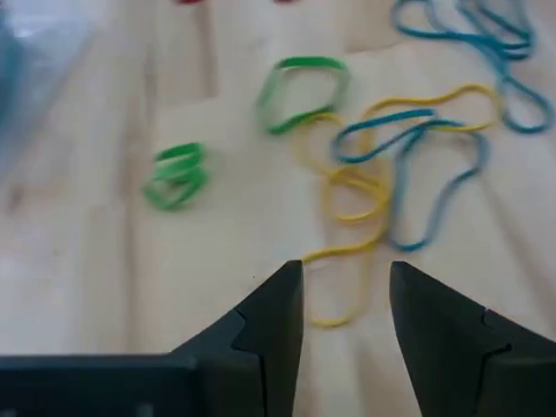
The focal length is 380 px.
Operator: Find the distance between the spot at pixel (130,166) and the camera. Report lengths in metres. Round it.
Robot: About 0.23 m.
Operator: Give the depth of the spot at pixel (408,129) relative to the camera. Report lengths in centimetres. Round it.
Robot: About 21 cm.
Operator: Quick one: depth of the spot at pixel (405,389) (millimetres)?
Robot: About 153 mm.
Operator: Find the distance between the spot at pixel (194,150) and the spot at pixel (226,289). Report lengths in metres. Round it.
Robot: About 0.09 m.
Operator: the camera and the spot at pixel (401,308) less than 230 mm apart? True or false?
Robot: True.
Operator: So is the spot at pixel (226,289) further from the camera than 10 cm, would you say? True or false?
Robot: True.
